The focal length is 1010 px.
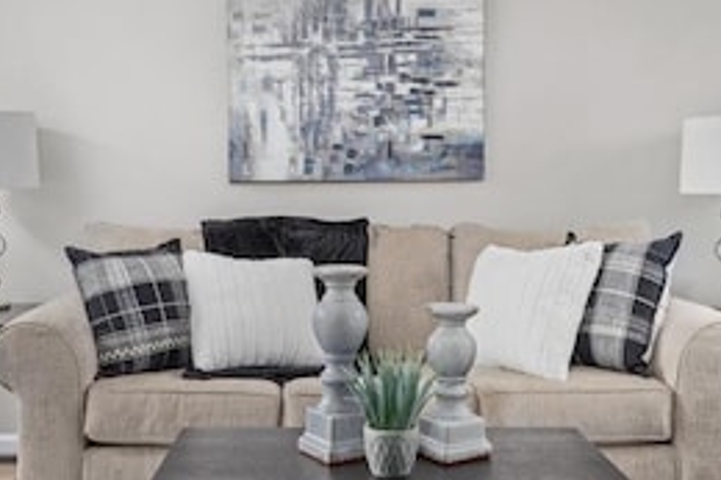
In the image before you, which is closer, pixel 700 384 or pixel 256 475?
pixel 256 475

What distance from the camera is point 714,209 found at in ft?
13.3

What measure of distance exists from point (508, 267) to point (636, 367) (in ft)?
1.68

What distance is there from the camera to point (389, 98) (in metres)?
3.97

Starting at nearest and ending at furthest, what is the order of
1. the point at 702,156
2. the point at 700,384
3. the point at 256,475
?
the point at 256,475 → the point at 700,384 → the point at 702,156

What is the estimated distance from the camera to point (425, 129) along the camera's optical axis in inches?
157

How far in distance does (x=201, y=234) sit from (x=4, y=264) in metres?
0.94

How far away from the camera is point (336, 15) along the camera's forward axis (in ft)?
12.9

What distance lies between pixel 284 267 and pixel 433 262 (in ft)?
1.82

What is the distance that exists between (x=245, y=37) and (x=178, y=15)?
290mm

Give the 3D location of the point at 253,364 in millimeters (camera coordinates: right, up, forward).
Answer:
(-342, -397, 3269)

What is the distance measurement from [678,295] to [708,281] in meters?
0.14

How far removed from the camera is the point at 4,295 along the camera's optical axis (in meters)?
4.05

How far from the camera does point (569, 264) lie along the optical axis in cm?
328

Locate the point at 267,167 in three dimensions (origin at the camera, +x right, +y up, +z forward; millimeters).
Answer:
(-367, 289, 3988)

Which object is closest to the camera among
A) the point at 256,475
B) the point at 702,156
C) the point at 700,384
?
the point at 256,475

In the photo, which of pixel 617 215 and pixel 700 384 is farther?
pixel 617 215

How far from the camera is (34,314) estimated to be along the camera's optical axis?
3101 mm

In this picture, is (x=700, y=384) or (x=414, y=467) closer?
(x=414, y=467)

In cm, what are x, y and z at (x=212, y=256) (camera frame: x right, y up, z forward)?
(-50, -5, 341)

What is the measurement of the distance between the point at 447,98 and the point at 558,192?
59 centimetres

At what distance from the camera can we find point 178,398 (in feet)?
9.88

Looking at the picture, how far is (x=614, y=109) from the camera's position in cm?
401
